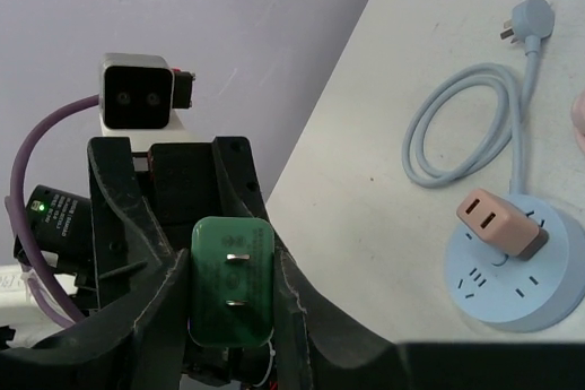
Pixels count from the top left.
What would a ruler say the plug seen at (x=494, y=218) is, lengthwise (millimeters)?
59 mm
Could you tell me the width of the plug seen at (x=494, y=218) (millimeters)?
30 mm
What is the depth value of the plug seen at (x=494, y=218) (millimeters)?
292 mm
